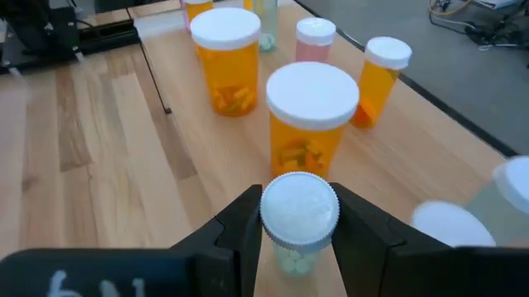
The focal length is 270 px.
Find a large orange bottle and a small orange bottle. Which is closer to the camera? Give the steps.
Large orange bottle: pixel (312, 107), depth ≈ 12.2 cm
Small orange bottle: pixel (382, 70), depth ≈ 16.5 cm
Compare the depths: 12.2 < 16.5
Answer: large orange bottle
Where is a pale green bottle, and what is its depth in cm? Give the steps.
Position in the image: (299, 206)
Edge pixels: (268, 235), (338, 205)
Span in the image = √((338 - 268)² + (235 - 205)²) = 76 px
True span ≈ 2.5 cm
Depth = focal length × true span / span in the image = 270 × 2.5 / 76 = 8.9 cm
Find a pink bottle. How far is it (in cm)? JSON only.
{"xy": [316, 37], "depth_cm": 17.5}
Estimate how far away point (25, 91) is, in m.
0.455
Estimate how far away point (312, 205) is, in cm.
9.0
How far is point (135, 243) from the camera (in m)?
0.293
